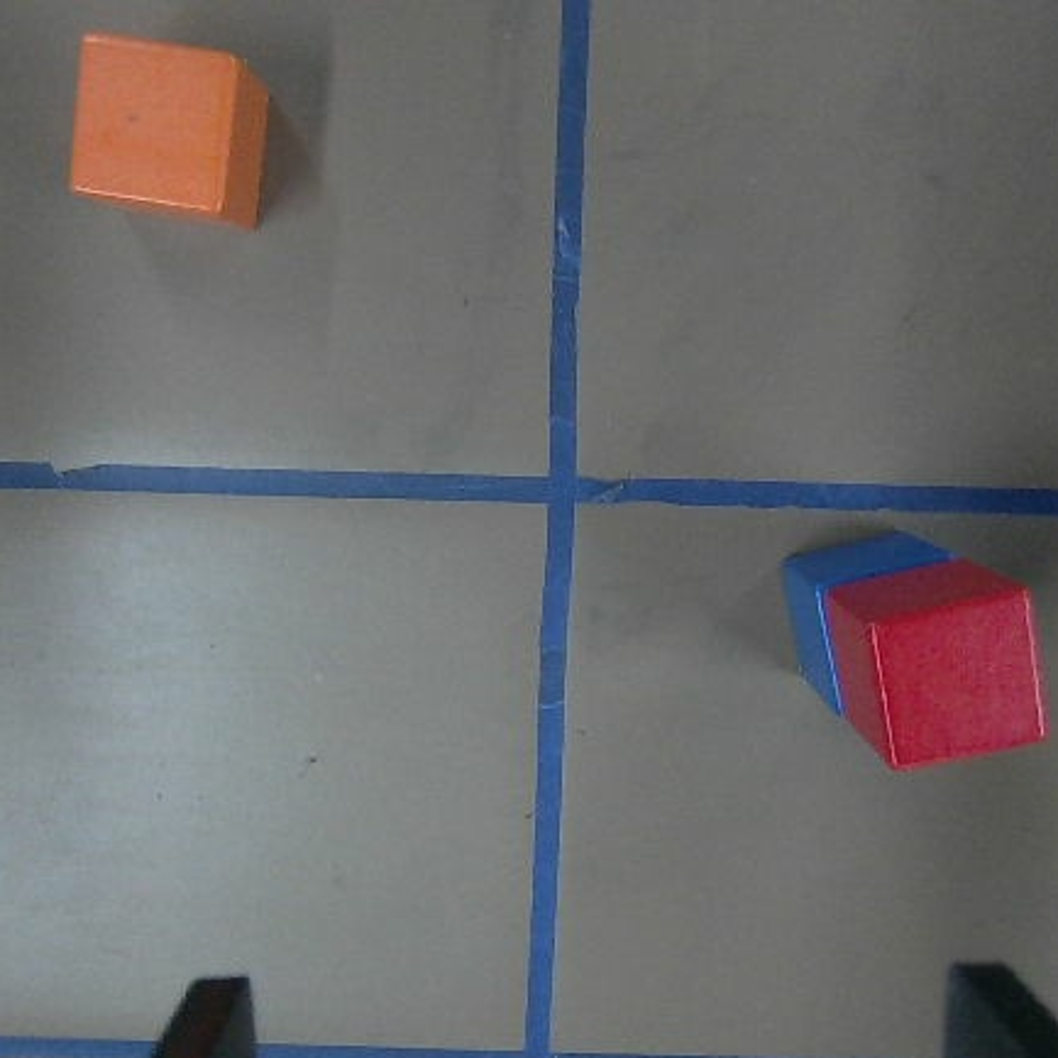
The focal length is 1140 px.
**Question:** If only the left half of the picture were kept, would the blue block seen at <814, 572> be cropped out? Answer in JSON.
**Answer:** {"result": "yes"}

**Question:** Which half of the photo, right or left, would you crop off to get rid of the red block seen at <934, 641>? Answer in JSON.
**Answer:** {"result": "right"}

